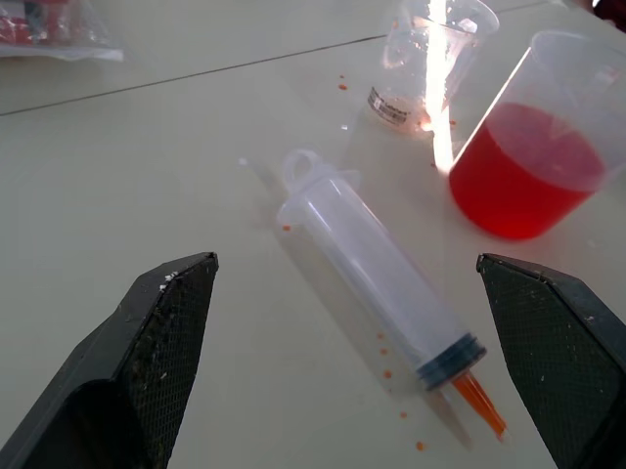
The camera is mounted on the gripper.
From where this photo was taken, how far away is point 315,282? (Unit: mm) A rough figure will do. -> 216
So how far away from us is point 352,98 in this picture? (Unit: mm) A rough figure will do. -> 339
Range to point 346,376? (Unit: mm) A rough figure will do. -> 188
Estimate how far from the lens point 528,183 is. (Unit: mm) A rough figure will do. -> 237
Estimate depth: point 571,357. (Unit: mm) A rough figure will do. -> 67
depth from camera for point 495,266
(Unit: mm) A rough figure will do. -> 96
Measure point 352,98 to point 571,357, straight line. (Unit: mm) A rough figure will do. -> 307
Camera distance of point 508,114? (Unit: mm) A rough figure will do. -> 238
